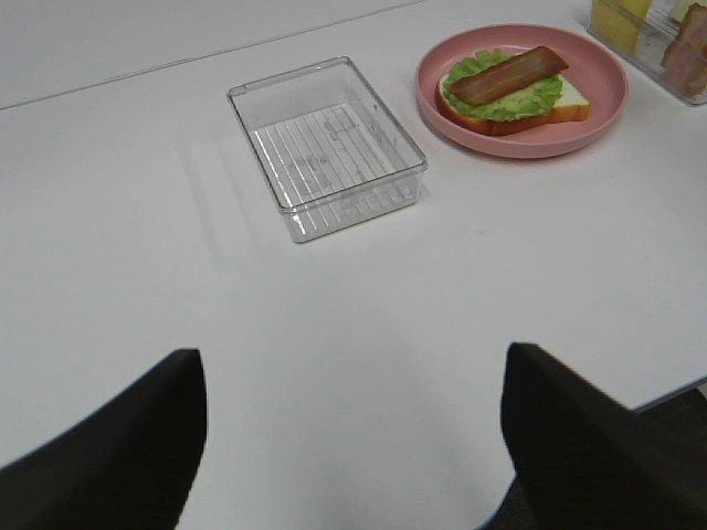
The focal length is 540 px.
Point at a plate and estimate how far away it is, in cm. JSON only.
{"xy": [594, 72], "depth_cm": 57.6}
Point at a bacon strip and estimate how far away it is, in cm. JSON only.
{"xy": [538, 63], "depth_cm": 56.4}
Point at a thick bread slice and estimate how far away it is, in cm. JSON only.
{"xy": [572, 107], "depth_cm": 53.6}
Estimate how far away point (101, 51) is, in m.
0.702
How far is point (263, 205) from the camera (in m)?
0.506
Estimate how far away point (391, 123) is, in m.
0.506
